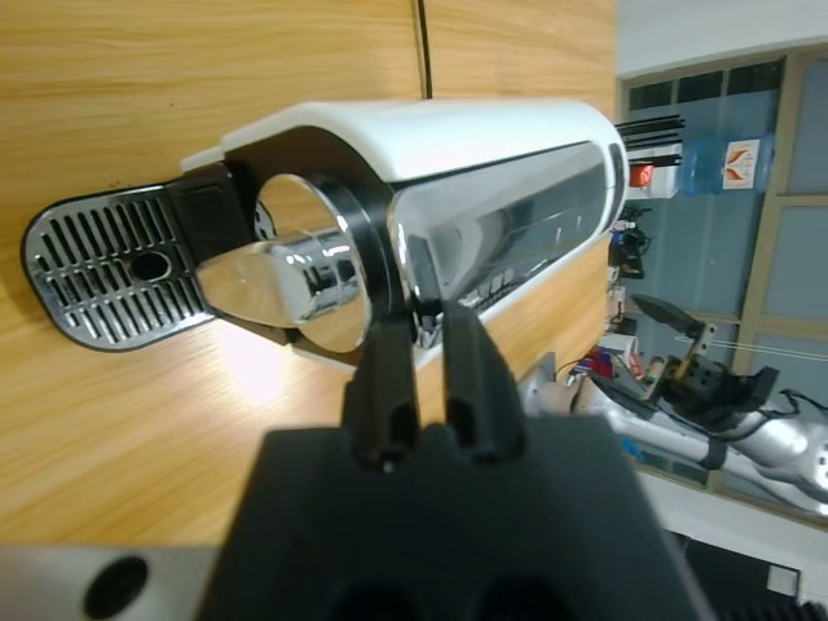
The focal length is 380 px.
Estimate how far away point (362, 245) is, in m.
0.131
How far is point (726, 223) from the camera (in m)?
2.473
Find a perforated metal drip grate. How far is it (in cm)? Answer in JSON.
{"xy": [108, 261], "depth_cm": 20.6}
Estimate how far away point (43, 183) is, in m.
0.197
